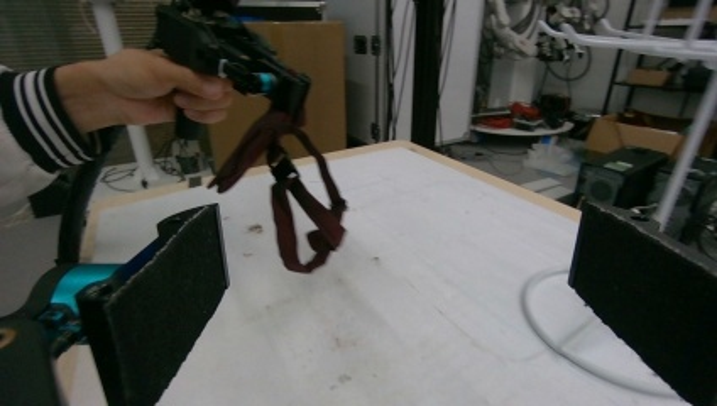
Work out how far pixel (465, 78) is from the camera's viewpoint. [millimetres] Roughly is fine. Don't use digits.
Two thousand five hundred thirty-two millimetres
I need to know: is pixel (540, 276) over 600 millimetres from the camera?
No
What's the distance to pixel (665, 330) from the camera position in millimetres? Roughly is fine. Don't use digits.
Seventy millimetres
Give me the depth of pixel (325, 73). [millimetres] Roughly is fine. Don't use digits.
Two thousand forty-eight millimetres
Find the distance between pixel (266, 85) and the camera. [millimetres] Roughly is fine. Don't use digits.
Two hundred sixty-five millimetres
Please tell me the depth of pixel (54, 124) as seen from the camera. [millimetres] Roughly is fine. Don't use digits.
Two hundred eighty millimetres
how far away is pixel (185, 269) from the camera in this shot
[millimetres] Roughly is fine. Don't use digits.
Seventy-four millimetres
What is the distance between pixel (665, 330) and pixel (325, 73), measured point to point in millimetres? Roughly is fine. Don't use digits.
Two thousand one hundred twenty-seven millimetres
